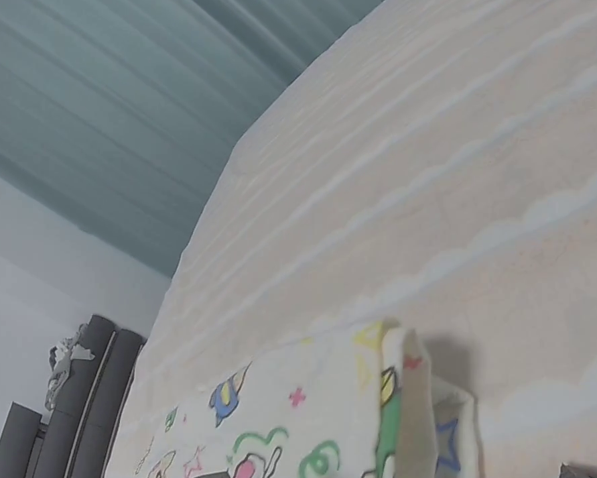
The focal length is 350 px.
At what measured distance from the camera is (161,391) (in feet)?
1.36

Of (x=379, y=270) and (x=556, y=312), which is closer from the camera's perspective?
(x=556, y=312)

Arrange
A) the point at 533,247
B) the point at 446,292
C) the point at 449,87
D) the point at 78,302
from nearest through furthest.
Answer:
1. the point at 533,247
2. the point at 446,292
3. the point at 449,87
4. the point at 78,302

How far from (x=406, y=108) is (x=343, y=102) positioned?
192 mm

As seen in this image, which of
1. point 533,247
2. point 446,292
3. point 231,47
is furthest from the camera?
point 231,47

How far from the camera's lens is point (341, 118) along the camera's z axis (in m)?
0.43

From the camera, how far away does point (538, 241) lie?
11.7 cm

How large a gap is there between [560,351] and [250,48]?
158.7cm

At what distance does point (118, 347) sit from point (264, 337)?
2012 millimetres

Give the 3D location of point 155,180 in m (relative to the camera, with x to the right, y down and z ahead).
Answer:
(-0.781, -0.327, 1.915)

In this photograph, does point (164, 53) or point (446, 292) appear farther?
point (164, 53)

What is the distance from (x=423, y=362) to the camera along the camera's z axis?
10.0 centimetres

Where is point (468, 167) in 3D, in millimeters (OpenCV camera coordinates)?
(92, -43, 180)

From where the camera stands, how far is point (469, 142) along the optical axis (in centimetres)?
19.3

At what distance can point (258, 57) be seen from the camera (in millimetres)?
1431

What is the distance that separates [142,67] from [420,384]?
1799 millimetres

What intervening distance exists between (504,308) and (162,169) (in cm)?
196.5

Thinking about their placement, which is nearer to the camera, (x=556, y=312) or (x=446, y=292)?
(x=556, y=312)

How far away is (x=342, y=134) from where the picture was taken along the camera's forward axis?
38.7cm

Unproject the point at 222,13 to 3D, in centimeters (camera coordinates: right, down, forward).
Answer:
(-33.5, -90.0, 132.7)

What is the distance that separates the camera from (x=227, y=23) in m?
1.35

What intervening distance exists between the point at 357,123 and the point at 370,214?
17.5 cm

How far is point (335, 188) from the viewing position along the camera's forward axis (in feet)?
1.01
